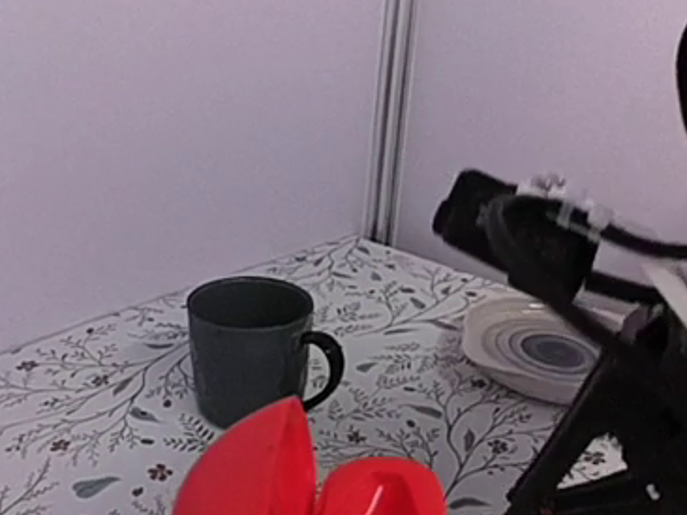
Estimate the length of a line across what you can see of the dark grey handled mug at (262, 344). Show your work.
True size ≈ 9.2 cm
Endpoints: (192, 359), (319, 332)
Apparent size = √((319 − 192)² + (359 − 332)²) = 130 px
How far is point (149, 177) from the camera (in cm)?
58.3
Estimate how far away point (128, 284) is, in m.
0.61
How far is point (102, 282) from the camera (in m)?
0.58
